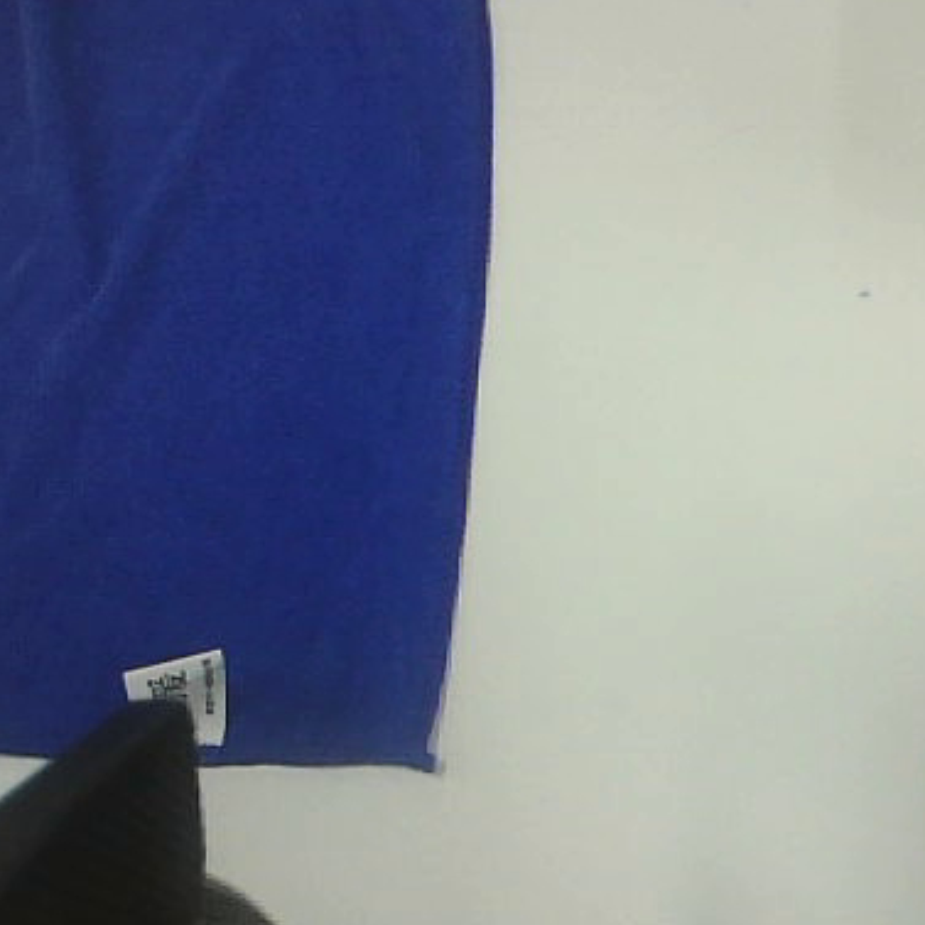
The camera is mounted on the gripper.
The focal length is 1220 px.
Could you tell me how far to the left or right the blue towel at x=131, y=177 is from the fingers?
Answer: left: 15.2cm
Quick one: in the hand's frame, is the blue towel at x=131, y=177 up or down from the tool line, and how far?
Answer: up: 0.5cm
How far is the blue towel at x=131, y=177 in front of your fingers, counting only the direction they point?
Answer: about 36.8cm
